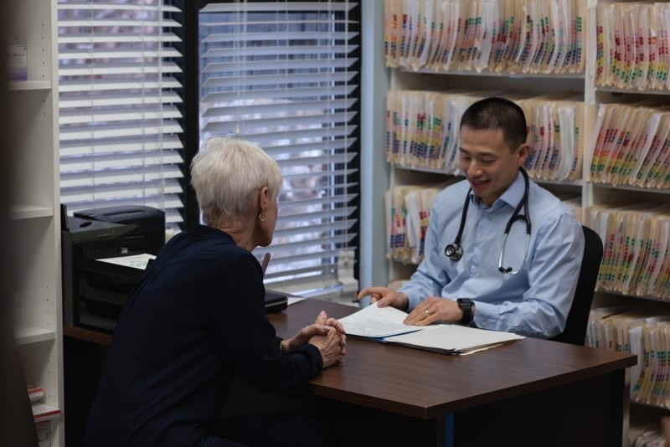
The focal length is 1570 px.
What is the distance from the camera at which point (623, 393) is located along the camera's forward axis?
3.99 m

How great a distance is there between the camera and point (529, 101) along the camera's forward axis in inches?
241

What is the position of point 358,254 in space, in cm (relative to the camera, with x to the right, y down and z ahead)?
(11, 15, 737)

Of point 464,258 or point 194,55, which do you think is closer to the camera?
point 464,258

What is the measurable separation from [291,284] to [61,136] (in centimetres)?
168

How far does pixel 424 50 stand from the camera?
6656 millimetres

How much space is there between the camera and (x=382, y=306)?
457cm

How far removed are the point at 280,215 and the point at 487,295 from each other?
218 centimetres

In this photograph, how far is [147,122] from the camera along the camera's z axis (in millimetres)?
6004

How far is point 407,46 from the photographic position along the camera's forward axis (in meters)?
6.76

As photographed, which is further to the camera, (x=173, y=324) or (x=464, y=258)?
(x=464, y=258)

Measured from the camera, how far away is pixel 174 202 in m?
6.17

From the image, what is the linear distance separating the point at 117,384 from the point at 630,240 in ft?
9.54

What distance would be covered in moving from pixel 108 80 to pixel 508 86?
198 centimetres

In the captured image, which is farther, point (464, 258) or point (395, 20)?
point (395, 20)

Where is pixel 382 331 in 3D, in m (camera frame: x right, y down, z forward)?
(0.13, 0.29, 4.15)

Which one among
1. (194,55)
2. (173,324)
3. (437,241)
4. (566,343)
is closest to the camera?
(173,324)

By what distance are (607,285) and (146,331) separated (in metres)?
2.94

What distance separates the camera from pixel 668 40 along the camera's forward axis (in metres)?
5.38

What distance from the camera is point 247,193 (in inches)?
137

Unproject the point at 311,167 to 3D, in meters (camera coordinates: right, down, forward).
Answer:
(-0.10, -0.25, 7.07)

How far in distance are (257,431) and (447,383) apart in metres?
0.47

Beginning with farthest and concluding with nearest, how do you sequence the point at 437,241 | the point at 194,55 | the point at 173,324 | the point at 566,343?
1. the point at 194,55
2. the point at 437,241
3. the point at 566,343
4. the point at 173,324
